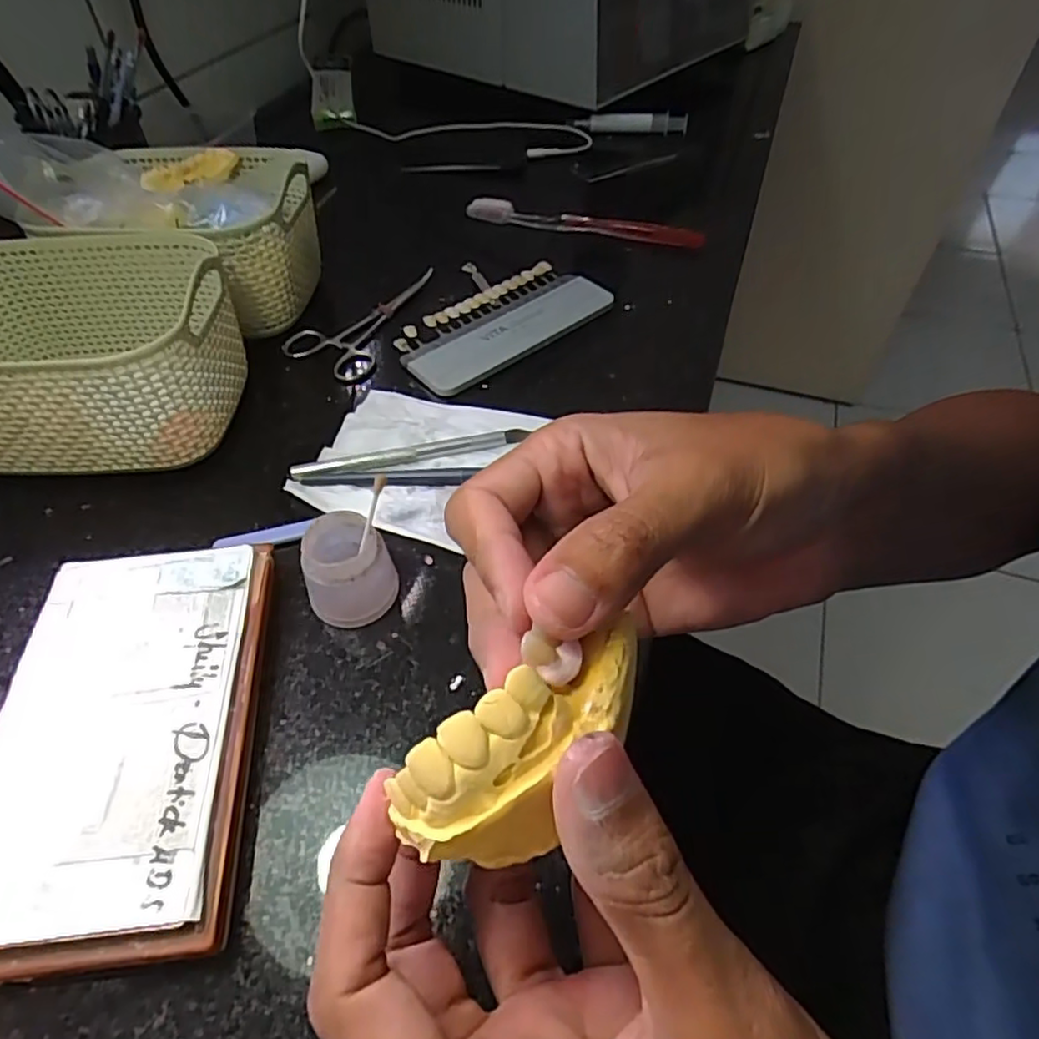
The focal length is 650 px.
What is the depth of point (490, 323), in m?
0.422
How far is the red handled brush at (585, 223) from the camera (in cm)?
51.6
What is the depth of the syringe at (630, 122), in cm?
69.3
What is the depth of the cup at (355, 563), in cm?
28.3
